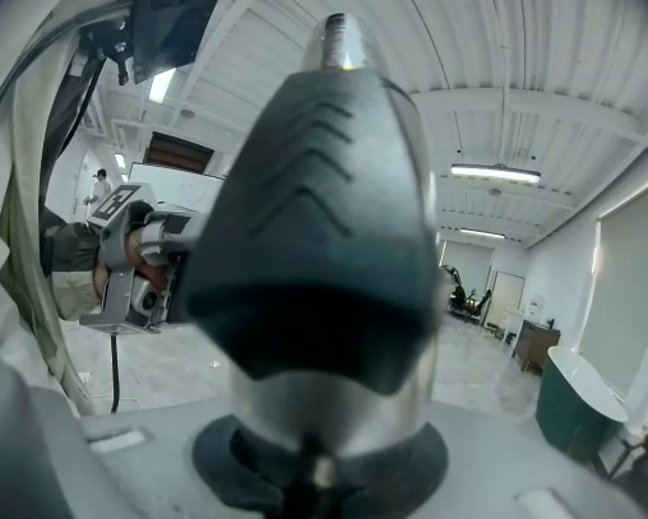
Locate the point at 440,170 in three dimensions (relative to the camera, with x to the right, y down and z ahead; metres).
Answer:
(1.862, -1.491, 2.735)

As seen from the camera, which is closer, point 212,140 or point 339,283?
point 339,283

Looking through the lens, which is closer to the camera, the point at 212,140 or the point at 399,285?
the point at 399,285

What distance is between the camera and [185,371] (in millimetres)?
1043

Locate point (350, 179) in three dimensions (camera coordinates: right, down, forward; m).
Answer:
(0.017, -0.052, 0.121)

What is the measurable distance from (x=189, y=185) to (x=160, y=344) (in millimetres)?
1621

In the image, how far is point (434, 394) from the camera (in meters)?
1.26

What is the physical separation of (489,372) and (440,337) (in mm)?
1196

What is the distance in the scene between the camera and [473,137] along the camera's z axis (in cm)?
174.5

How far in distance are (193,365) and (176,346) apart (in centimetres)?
33.6

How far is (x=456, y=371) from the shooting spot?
1703 mm

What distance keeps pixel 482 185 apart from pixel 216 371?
4201 millimetres

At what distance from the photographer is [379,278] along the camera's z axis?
0.346 ft

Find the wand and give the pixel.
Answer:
(325,253)

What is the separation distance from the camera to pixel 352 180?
0.12 meters

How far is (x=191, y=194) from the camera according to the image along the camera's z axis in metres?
1.83

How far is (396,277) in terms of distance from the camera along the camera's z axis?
109 millimetres
